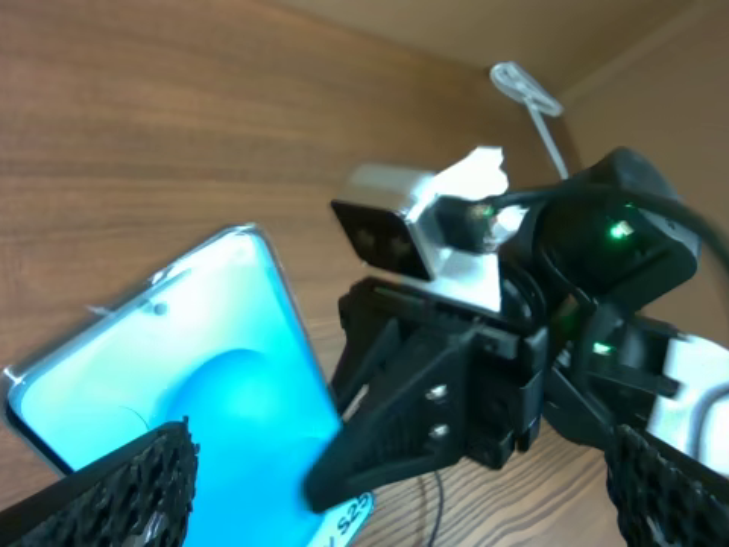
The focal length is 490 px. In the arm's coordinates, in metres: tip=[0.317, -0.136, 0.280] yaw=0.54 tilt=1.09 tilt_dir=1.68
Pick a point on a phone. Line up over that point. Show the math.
Phone: at (195, 351)
Spot straight below the gripper: (251, 475)
Error right in the picture ≈ -0.029 m
Error up in the picture ≈ 0.026 m
Picture right, in the arm's axes = (cos(yaw), sin(yaw)) = (cos(0.54), sin(0.54)) = (0.858, 0.514)
Picture up, in the arm's axes = (-sin(yaw), cos(yaw)) = (-0.514, 0.858)
Move = error right * picture right + error up * picture up = -0.029 * (0.858, 0.514) + 0.026 * (-0.514, 0.858) = (-0.038, 0.007) m
New position = tip + move = (0.317, -0.136) + (-0.038, 0.007) = (0.279, -0.129) m
Length of the move = sqrt((-0.038)^2 + 0.007^2) = 0.039 m
Lined up to begin with (within 0.02 m)? 0.039 >= 0.02, so no
